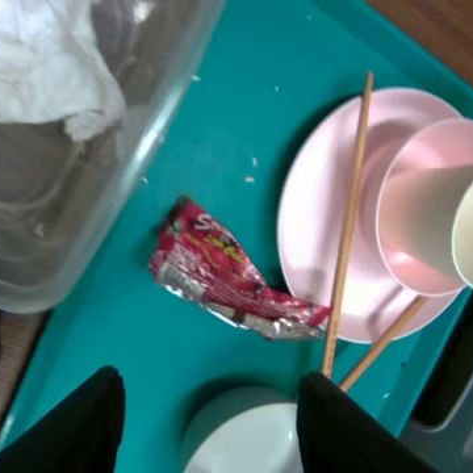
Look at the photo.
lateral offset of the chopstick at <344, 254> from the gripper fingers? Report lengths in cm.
Right: 9.0 centimetres
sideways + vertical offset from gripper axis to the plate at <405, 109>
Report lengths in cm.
Right: 13.6 centimetres / up: 2.1 centimetres
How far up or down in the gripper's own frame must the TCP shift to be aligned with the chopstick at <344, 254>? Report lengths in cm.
Down: 6.5 centimetres
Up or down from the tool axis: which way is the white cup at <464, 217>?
Down
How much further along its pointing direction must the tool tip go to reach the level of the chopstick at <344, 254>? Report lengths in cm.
18.4 centimetres
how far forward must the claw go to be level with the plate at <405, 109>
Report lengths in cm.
23.7 centimetres
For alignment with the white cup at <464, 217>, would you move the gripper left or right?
Right
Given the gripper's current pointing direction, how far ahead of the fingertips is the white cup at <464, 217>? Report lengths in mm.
155 millimetres
